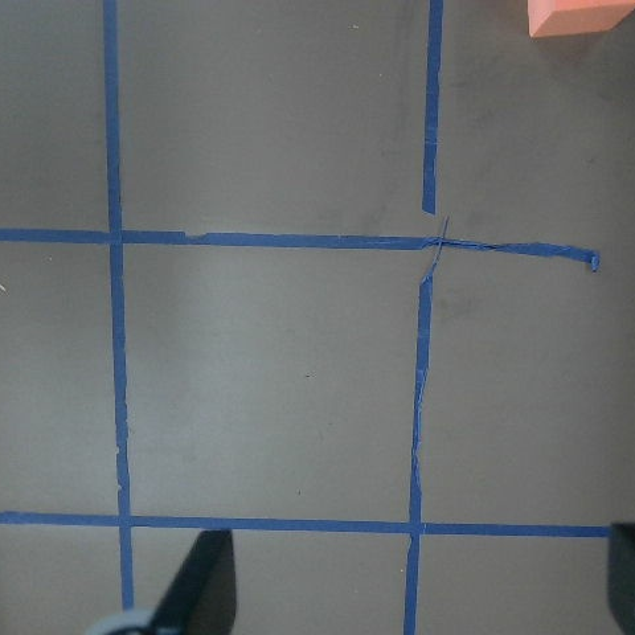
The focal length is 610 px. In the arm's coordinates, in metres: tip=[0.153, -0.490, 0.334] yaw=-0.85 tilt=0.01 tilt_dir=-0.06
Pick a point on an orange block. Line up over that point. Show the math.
Orange block: pixel (585, 20)
Going straight down, the gripper lands at: (387, 352)
Gap right in the picture ≈ 0.141 m
Gap up in the picture ≈ 0.236 m
Picture right, in the arm's axes = (cos(yaw), sin(yaw)) = (cos(-0.85), sin(-0.85)) = (0.660, -0.751)
Picture up, in the arm's axes = (-sin(yaw), cos(yaw)) = (0.751, 0.660)
Move = gap right × picture right + gap up × picture up = 0.141 × (0.660, -0.751) + 0.236 × (0.751, 0.660) = (0.270, 0.050) m
New position = tip + move = (0.153, -0.490) + (0.270, 0.050) = (0.423, -0.440) m
Length of the move = √(0.270² + 0.050²) = 0.275 m
Already lined up (within 0.02 m)? 0.275 ≥ 0.02, so no
